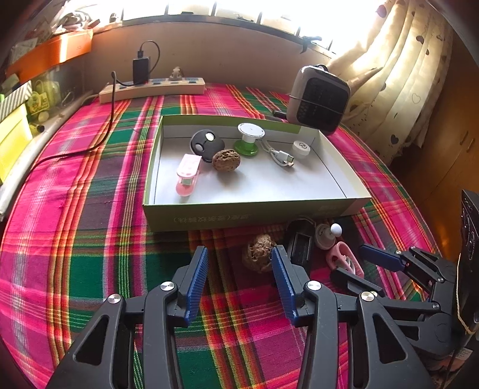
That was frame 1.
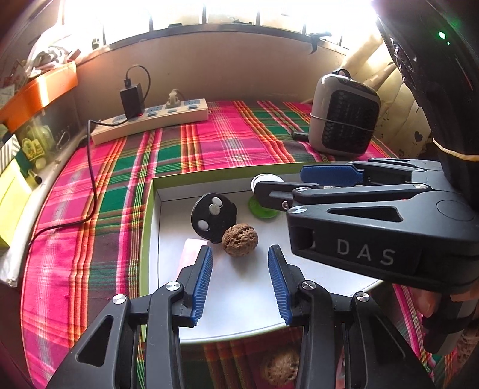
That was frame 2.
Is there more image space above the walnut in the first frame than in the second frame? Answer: no
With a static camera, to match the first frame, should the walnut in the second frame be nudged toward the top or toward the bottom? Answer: toward the top
